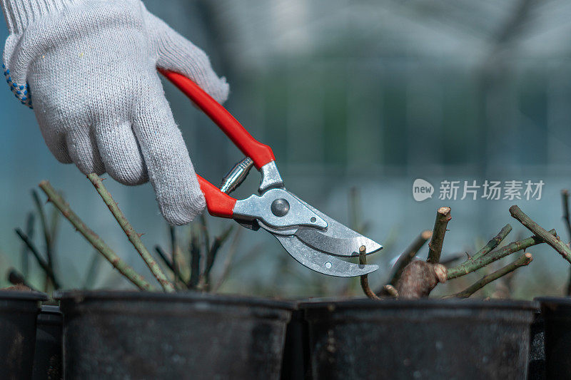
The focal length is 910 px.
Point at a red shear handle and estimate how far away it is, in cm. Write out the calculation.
Pixel: (223, 120)
Opposite edges: (160, 68), (271, 161)
Span in pixels = √((271 - 160)² + (161 - 68)²) = 145 px
Physical span ≈ 10.0 cm
Depth = focal length × physical span / span in pixels = 910 × 10.0 / 145 = 62.8 cm
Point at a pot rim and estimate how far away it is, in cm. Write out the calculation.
Pixel: (170, 296)
Opposite edges: (53, 294), (295, 303)
Span in pixels = √((295 - 53)² + (303 - 294)²) = 242 px
Physical span ≈ 14.0 cm
Depth = focal length × physical span / span in pixels = 910 × 14.0 / 242 = 52.6 cm
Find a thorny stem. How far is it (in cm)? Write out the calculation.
Pixel: (131, 233)
Opposite edges: (91, 173), (171, 291)
Span in pixels = √((171 - 91)² + (291 - 173)²) = 143 px
Physical span ≈ 9.7 cm
Depth = focal length × physical span / span in pixels = 910 × 9.7 / 143 = 61.7 cm
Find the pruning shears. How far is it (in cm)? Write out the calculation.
Pixel: (275, 199)
Opposite edges: (159, 69), (350, 274)
Span in pixels = √((350 - 159)² + (274 - 69)²) = 280 px
Physical span ≈ 18.7 cm
Depth = focal length × physical span / span in pixels = 910 × 18.7 / 280 = 60.8 cm
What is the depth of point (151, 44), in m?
0.615
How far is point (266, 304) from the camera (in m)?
0.542
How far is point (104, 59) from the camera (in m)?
0.574
